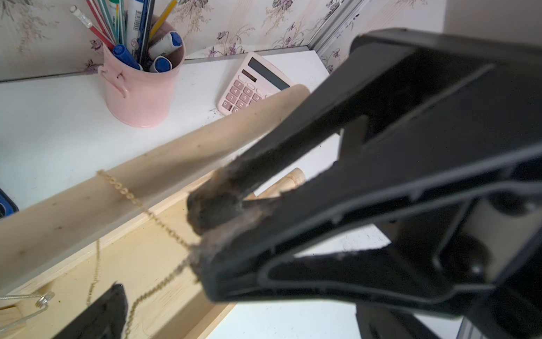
- Judge whether point 13,187 lies more than 40 cm away from the camera. Yes or no?
- No
- Is it point 21,212 or point 286,24 that's farther from the camera? Use a full sentence.
- Comparing point 21,212 with point 286,24, the object at greater depth is point 286,24.
- Please report the distance between the lens and point 20,49. Roughly is fine. Use a full sentence.
- Seen from the camera, point 20,49 lies at a depth of 26 cm.
- How far is point 135,282 from me, looking through this camera? Roughly is fine. Use a full sentence.
- The range from the camera to point 135,282 is 27 cm.
- Distance of point 218,331 from the lens? Roughly is fine. Use a full sentence.
- From where the picture was taken, point 218,331 is about 30 cm away.
